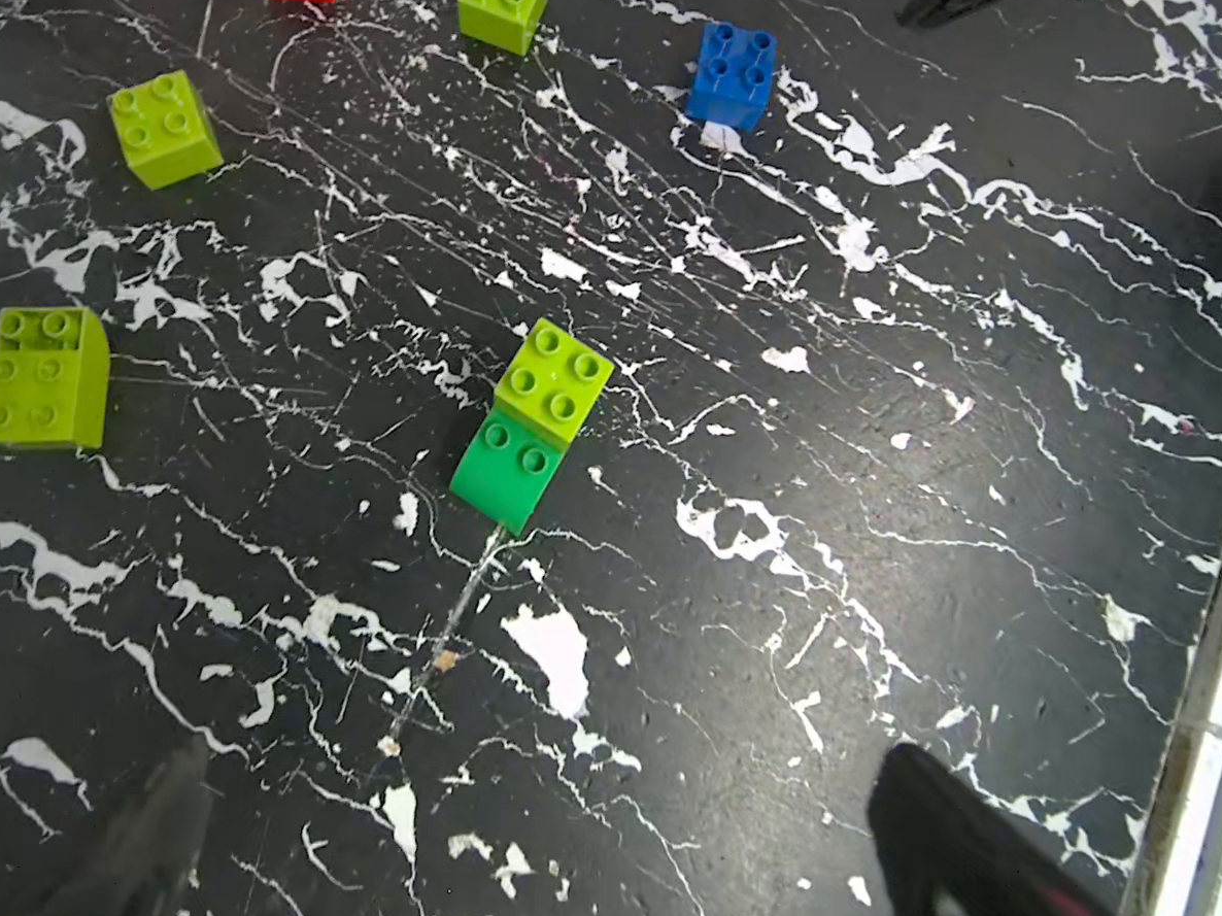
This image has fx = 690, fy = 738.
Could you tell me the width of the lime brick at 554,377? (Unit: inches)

About 1.2 in across.

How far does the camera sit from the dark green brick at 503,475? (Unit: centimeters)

About 25.3 cm from the camera.

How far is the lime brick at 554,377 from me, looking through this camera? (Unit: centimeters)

Somewhere near 24.1 cm.

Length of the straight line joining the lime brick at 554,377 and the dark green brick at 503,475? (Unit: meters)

Approximately 0.040 m.

